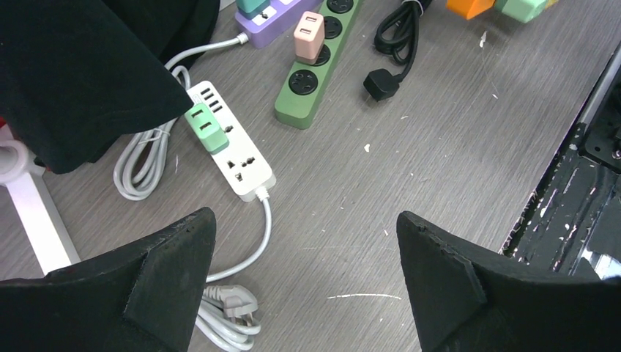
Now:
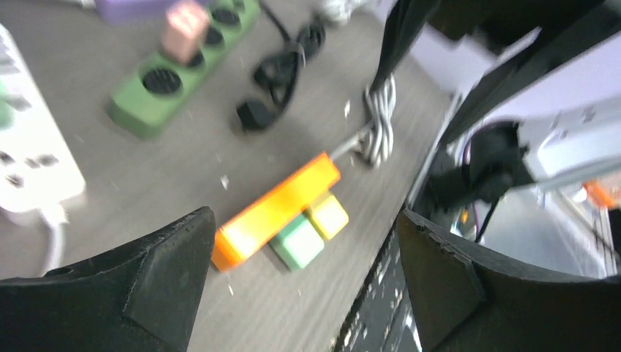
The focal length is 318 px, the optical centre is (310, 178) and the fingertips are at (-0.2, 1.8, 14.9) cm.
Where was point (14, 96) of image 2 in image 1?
[223, 125]
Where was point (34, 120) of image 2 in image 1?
[236, 136]
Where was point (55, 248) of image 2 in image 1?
[267, 213]
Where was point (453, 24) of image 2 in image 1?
out of view
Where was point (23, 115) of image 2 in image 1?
[231, 134]
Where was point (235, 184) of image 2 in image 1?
[375, 146]
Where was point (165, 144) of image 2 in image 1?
[317, 128]
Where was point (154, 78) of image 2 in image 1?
[296, 80]
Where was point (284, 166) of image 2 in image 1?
[419, 117]
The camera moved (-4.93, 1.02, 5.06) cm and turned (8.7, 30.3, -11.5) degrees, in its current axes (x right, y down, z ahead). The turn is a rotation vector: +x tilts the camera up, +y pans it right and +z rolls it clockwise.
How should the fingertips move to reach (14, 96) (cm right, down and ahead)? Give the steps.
Same point in image 1: (223, 125)
Lens distortion: small
With the camera's turn undone = (223, 125) rotated by (-8.7, -30.3, 11.5) degrees = (6, 122)
Shift in y = 122 - 96 = 26 px
Pixels from centre = 122 - 178 = -56 px
Depth = (focal length · move down - pixels from centre · move ahead) / shift = (318 · 1.02 - (-56) · 5.06) / 26 = (324.36 - (-283.36)) / 26 = 607.72 / 26 = 23.4 cm
Right of the camera ≈ -22.1 cm
Down from the camera ≈ -6.1 cm
Offset = (right, down, depth) - fingertips = (-22.1, -6.1, 23.4) - (-0.2, 1.8, 14.9) = (-21.9, -7.9, 8.5) cm
Is that point where the fingertips would close? no
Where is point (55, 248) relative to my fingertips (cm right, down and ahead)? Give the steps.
Same point in image 1: (267, 213)
Lens distortion: small, but the shift is too small to rely on once the turn is undone
Estimated depth ≈ 22.5 cm
Right of the camera ≈ -18.3 cm
Down from the camera ≈ 5.0 cm
Offset = (right, down, depth) - fingertips = (-18.3, 5.0, 22.5) - (-0.2, 1.8, 14.9) = (-18.1, 3.2, 7.6) cm
Is that point where the fingertips would close? no
